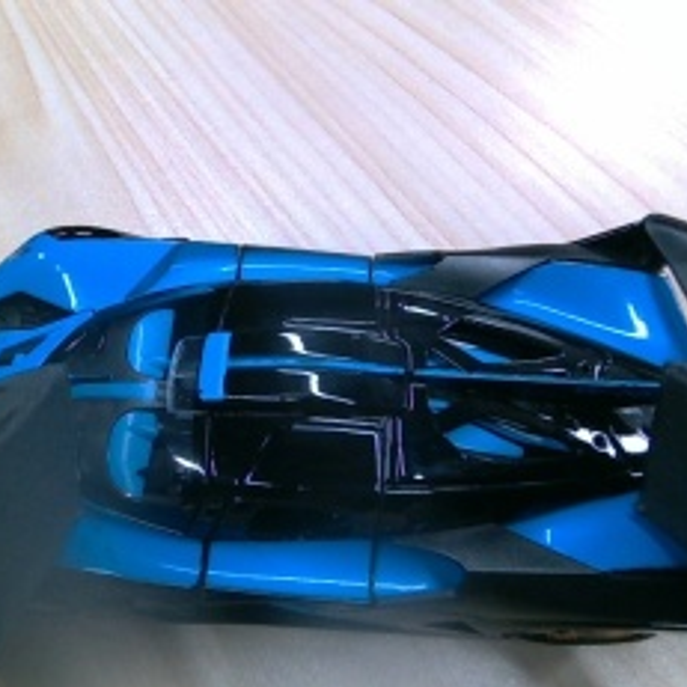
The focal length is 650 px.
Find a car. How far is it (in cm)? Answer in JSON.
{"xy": [361, 420], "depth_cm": 9.2}
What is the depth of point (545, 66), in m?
0.186
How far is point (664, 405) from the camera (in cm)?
7.9
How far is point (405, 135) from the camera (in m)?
0.172
